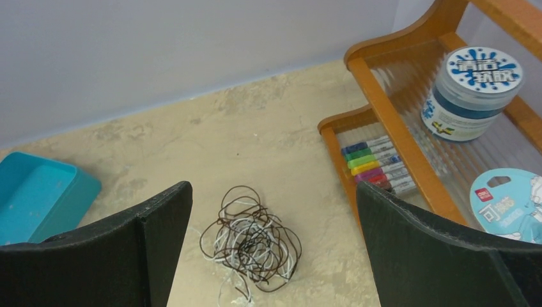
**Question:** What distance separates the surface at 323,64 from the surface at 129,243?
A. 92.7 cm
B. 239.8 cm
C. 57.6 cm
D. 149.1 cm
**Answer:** C.

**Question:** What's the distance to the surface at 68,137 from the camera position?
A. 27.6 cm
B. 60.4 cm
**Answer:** B.

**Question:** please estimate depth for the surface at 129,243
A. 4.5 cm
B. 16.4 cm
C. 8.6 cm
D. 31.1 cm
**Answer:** C.

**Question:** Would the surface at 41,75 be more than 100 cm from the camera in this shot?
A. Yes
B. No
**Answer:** B.

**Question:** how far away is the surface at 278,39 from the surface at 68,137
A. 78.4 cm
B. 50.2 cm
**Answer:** B.

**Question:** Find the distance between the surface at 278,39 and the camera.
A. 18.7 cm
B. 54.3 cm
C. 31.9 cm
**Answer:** B.

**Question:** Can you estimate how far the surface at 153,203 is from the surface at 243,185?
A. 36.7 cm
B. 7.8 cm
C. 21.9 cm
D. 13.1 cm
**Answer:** A.

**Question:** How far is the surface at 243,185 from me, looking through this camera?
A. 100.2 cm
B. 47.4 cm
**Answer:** B.

